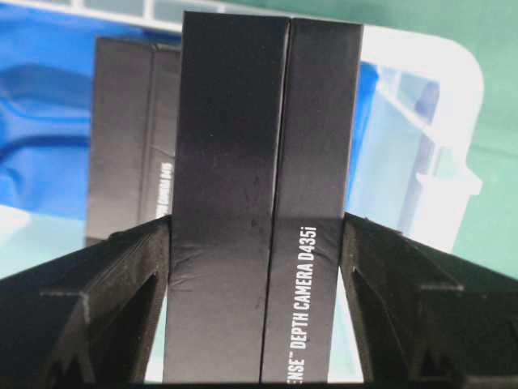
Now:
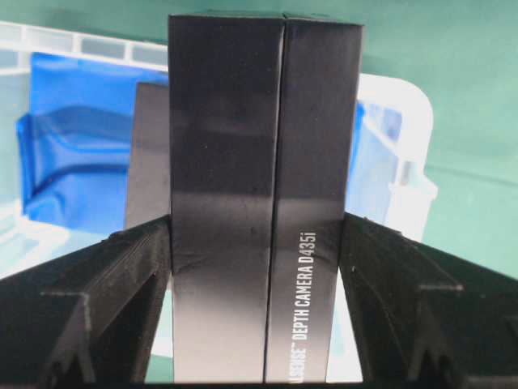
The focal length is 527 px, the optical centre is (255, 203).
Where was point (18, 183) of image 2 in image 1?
out of view
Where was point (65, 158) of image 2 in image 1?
[18, 128]
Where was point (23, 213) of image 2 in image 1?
out of view
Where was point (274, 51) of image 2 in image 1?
moved
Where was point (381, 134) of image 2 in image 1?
[406, 109]
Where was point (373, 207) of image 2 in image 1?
[391, 196]
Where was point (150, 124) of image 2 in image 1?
[115, 91]
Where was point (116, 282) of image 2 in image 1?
on the gripper
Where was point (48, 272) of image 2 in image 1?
on the gripper
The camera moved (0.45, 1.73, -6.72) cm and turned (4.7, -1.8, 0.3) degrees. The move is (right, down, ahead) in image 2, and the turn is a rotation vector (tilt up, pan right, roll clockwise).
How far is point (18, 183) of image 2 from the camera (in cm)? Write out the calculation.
In image 1: out of view, so can't triangulate
Estimated depth ≈ 45.4 cm
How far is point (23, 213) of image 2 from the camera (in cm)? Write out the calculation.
In image 1: out of view, so can't triangulate
Estimated depth ≈ 46.4 cm
